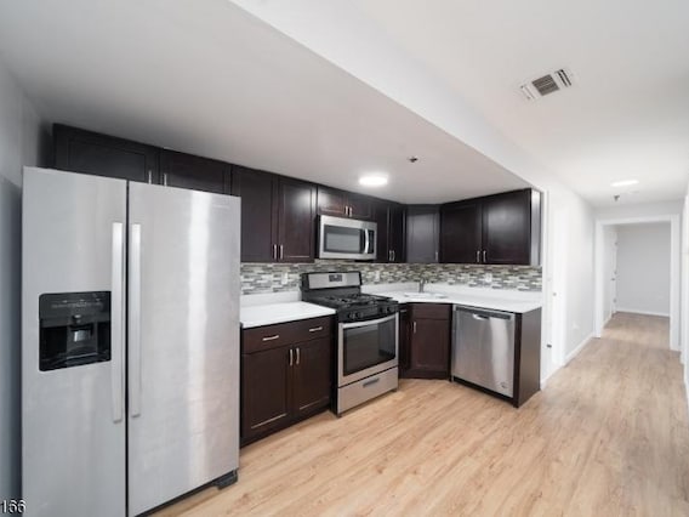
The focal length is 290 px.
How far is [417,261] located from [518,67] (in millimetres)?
2417

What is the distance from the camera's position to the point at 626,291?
723 centimetres

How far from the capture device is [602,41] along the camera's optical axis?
4.17ft

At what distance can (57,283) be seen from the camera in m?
1.25

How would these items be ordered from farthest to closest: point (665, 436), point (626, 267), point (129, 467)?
point (626, 267) → point (665, 436) → point (129, 467)

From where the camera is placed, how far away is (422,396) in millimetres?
2832

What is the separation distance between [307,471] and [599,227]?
5958 mm

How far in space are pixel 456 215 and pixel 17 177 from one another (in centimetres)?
360

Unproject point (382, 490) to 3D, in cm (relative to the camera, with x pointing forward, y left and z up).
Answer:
(170, -23, -137)

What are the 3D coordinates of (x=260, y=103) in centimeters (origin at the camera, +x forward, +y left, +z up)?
(145, 42, 77)

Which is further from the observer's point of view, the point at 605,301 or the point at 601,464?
the point at 605,301

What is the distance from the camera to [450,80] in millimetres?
1613

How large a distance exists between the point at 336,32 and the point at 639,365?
5202 mm

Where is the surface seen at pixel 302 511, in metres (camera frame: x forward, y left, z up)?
(1.57, 0.23, -1.37)

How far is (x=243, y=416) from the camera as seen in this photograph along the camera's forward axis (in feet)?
6.58

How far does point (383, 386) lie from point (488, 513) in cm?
130

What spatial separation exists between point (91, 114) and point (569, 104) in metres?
2.78

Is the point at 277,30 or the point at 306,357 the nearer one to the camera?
the point at 277,30

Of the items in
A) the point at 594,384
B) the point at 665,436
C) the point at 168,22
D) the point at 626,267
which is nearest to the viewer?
the point at 168,22

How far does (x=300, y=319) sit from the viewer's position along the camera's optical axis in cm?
226

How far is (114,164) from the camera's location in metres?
1.76

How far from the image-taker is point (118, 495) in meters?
1.39

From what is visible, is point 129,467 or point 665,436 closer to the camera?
point 129,467
